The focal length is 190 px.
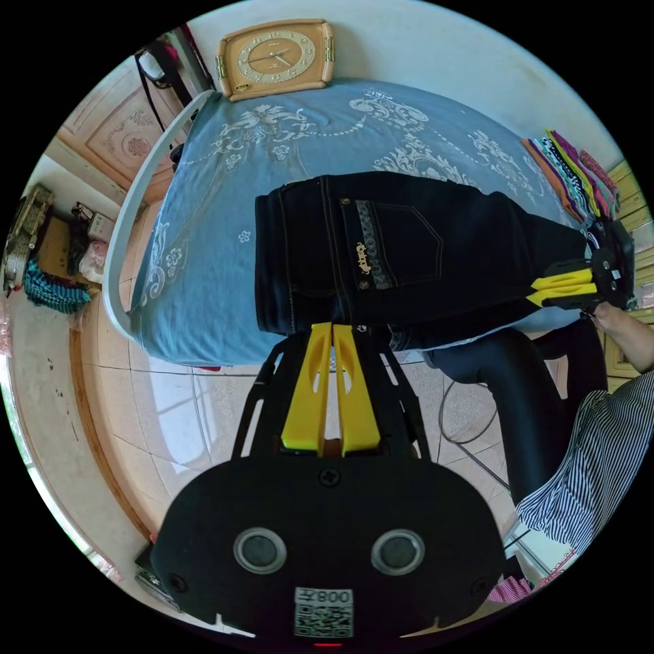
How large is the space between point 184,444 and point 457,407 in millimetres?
1514

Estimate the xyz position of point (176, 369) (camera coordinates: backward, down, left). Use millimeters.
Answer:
(-805, 198, 807)

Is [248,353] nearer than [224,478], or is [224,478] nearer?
[224,478]

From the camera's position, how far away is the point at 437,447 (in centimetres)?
79.8

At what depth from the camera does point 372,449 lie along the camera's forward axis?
61 mm

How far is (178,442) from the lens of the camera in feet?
2.59

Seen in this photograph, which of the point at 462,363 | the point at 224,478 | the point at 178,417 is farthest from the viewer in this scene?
the point at 178,417

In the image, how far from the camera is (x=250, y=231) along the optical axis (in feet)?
0.92

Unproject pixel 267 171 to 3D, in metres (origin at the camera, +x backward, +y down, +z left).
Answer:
(-0.287, -0.318, 0.124)

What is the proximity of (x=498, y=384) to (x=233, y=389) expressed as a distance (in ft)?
3.16

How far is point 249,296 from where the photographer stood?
276 mm

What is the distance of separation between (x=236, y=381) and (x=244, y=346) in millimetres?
642

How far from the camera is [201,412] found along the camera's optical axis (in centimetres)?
80.0

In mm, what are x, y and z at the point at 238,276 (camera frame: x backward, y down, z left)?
(-277, -88, 145)

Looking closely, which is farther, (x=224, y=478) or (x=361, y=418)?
(x=361, y=418)

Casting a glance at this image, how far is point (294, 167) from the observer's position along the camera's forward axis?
289 millimetres

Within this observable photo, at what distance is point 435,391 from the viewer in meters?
0.81

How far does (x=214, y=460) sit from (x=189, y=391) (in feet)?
1.34

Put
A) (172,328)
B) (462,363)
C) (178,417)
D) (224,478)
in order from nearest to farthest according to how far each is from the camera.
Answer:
(224,478) < (172,328) < (462,363) < (178,417)

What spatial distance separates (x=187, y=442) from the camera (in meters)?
0.79

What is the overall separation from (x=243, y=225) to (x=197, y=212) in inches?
5.00

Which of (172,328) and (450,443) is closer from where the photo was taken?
(172,328)

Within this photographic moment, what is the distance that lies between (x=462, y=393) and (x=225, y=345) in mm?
1037
